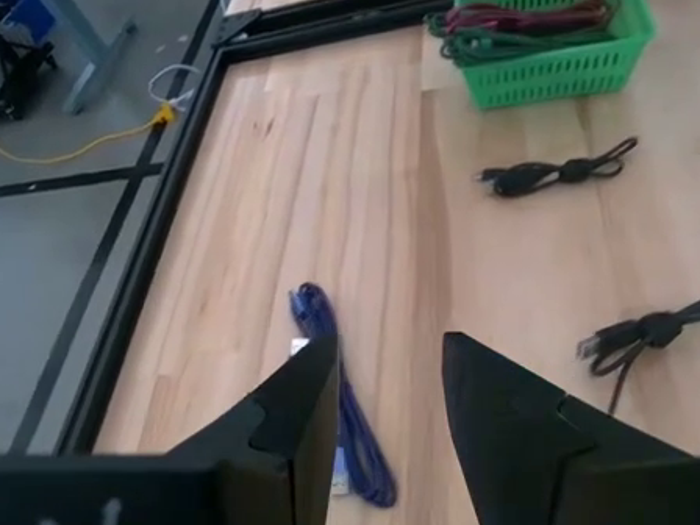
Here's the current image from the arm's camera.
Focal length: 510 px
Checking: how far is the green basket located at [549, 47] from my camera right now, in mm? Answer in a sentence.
The green basket located at [549, 47] has a depth from the camera of 417 mm.
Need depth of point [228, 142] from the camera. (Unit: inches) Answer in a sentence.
The camera is separated from point [228, 142] by 22 in.
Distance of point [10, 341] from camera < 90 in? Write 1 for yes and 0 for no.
1
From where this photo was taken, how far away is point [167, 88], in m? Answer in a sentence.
In this image, the depth of point [167, 88] is roughly 2.33 m.
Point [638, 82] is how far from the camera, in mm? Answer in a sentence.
The z-distance from the camera to point [638, 82] is 438 mm.
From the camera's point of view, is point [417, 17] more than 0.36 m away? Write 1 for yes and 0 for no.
1
